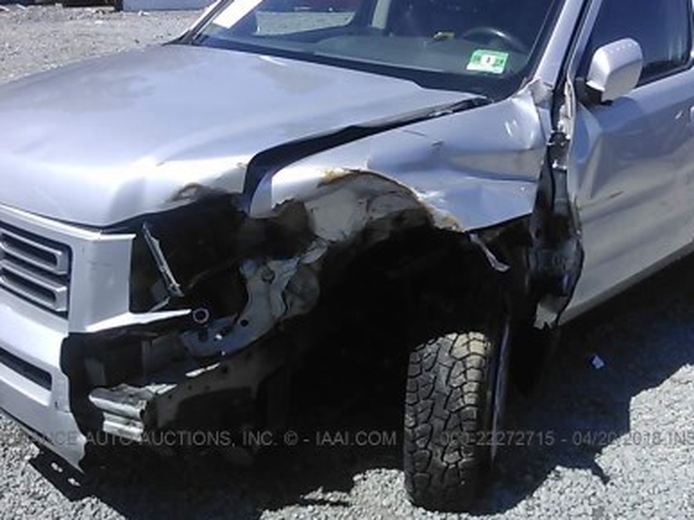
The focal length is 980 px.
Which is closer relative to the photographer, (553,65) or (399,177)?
(399,177)

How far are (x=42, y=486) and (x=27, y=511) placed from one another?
0.14 metres

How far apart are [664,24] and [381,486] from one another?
2.25m

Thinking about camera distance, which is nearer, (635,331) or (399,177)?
(399,177)

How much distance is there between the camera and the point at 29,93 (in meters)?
3.58

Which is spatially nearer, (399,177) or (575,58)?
(399,177)

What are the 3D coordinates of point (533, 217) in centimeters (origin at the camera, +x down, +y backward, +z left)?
(-14, -327, -63)

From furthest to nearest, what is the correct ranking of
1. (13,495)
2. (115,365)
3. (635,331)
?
(635,331) > (13,495) > (115,365)

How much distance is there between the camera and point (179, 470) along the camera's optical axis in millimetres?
3575

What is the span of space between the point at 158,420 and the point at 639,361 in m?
2.44

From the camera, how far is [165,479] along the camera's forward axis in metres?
3.53

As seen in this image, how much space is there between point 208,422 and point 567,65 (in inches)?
68.9

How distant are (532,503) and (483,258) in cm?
89

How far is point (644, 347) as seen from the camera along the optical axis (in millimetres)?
4511

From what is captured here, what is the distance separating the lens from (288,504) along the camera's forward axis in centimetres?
338

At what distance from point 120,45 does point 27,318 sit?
43.2 ft

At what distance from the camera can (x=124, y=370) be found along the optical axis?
279cm

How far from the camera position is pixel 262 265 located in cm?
286

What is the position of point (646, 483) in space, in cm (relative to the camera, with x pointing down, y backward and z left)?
(80, -346, -107)

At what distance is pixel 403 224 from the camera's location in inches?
119

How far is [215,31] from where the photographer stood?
4351 millimetres

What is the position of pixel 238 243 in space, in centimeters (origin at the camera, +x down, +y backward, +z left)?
(-5, -286, 31)

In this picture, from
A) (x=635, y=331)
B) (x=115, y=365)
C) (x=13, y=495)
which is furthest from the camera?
(x=635, y=331)
